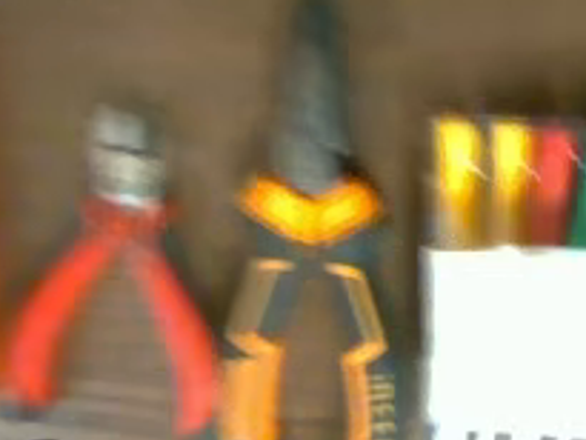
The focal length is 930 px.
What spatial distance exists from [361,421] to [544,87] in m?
0.110

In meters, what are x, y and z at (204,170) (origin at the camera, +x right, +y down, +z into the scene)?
(-0.025, -0.015, 0.285)

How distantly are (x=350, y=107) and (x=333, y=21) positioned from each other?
2.5 centimetres

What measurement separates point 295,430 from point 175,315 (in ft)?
0.175

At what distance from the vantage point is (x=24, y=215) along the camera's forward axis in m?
0.305

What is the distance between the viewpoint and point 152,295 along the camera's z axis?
289 millimetres

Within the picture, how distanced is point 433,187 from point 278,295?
0.177 feet

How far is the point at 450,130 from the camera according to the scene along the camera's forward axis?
0.258 meters

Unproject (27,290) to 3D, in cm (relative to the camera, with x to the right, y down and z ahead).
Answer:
(-8.2, 2.1, 31.1)

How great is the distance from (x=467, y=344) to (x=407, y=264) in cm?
3.3

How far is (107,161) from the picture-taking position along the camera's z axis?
28.9 cm

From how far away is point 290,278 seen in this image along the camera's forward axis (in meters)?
0.269

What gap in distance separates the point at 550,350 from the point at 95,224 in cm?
14.3

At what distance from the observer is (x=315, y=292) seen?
0.938 ft

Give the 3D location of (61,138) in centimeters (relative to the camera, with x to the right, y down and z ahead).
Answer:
(-6.9, -2.5, 29.5)

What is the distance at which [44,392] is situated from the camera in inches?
12.34

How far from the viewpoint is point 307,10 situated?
0.263 m

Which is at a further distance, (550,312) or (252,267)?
(252,267)

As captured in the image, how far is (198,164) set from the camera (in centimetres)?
28.5

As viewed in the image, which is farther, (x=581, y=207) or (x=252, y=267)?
(x=252, y=267)
